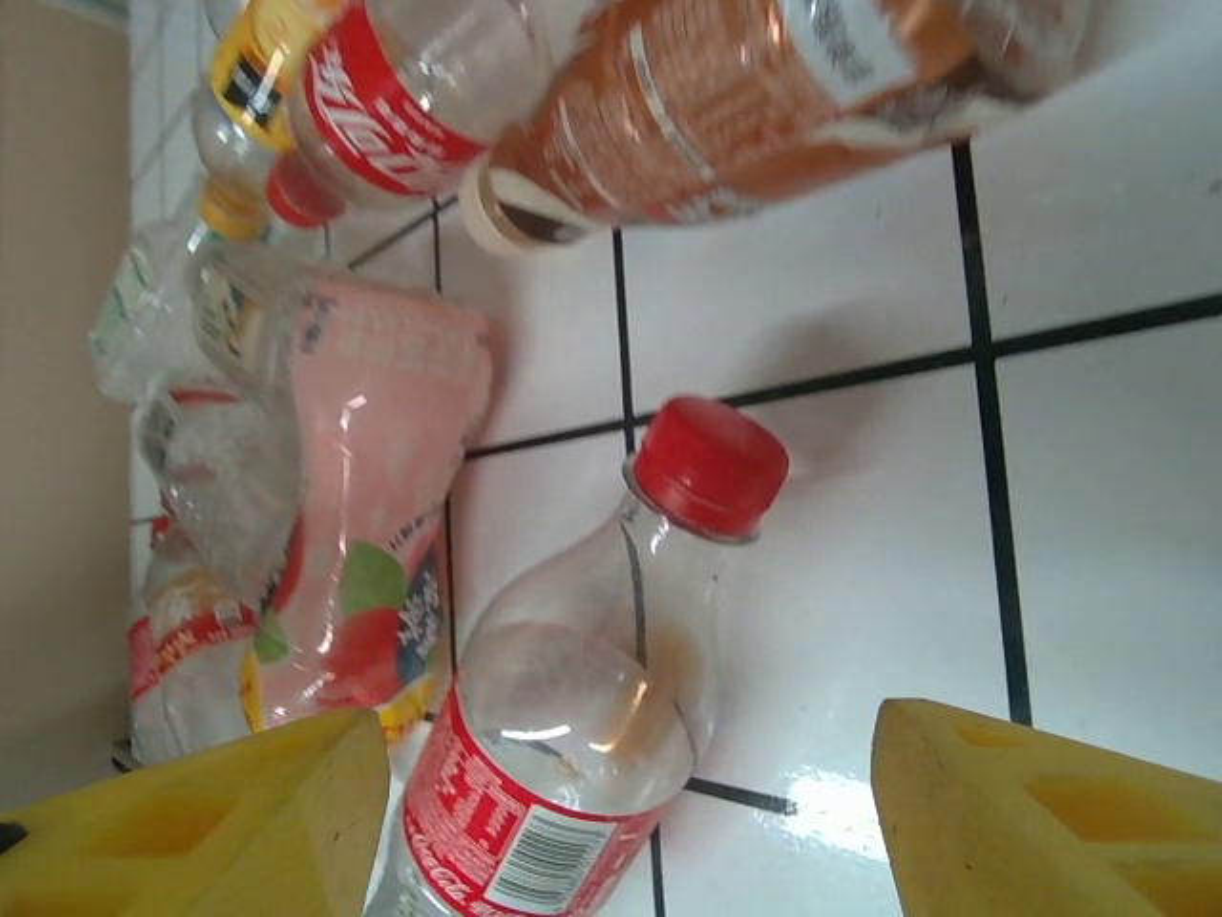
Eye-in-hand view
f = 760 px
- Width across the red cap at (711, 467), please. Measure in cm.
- approximately 2.8 centimeters
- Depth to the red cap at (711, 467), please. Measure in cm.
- approximately 14.5 centimeters
